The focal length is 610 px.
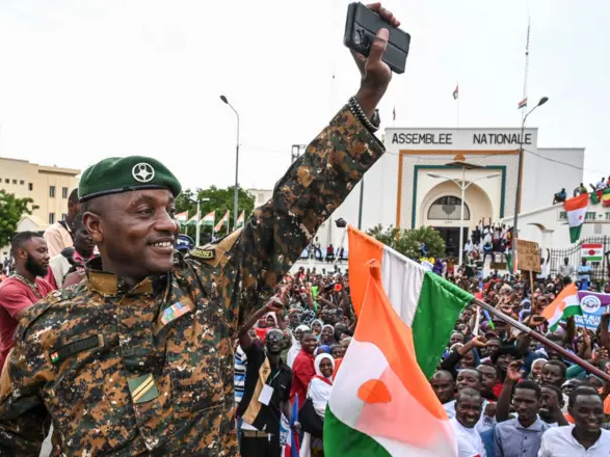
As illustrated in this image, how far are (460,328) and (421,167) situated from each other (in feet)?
129

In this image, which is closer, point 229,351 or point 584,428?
point 229,351

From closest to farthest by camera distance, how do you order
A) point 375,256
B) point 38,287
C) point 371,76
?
1. point 371,76
2. point 38,287
3. point 375,256

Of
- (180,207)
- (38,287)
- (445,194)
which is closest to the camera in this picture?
(38,287)

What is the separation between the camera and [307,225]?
1.68 metres

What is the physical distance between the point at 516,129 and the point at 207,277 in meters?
48.8

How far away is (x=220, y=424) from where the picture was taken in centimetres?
164

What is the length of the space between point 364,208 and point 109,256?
1883 inches

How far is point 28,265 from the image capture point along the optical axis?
375 cm

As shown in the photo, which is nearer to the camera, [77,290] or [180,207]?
[77,290]

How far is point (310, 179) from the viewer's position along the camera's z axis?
5.29 feet

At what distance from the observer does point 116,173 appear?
168 centimetres

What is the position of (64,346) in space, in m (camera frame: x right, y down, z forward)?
(-0.65, 0.32, 1.64)

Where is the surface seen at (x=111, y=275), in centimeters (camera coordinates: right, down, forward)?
(-55, 13, 172)

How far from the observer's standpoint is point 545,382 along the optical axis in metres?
5.68

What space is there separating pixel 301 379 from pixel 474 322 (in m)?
4.06

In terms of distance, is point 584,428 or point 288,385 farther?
point 288,385

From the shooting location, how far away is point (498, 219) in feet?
153

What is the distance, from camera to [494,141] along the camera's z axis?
47.2 m

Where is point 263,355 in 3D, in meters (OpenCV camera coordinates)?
(-0.43, 1.31, 6.27)

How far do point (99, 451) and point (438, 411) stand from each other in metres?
2.07

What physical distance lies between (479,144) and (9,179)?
47.9 meters

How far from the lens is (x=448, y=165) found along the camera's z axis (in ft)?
155
